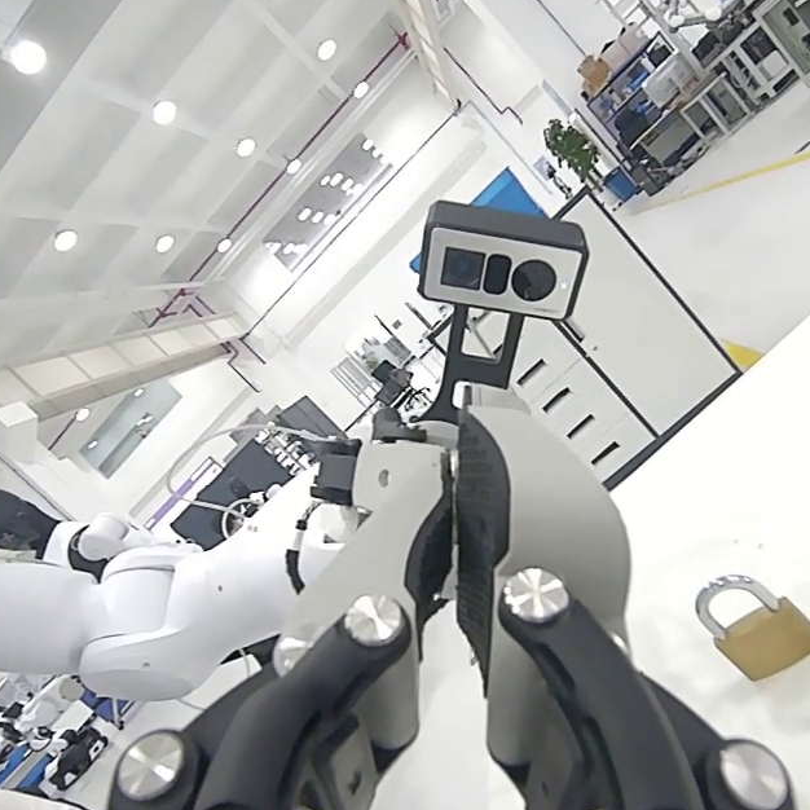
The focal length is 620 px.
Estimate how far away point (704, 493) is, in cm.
49.6
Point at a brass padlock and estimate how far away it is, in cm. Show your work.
Position in the image: (766, 639)
Opposite edges: (724, 655), (780, 599)
Size in pixels = √((780 − 724)² + (655 − 599)²) = 79 px
Physical size ≈ 4.1 cm
Depth = focal length × physical size / size in pixels = 620 × 4.1 / 79 = 32.2 cm
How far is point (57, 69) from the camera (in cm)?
359.0
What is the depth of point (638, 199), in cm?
630.8
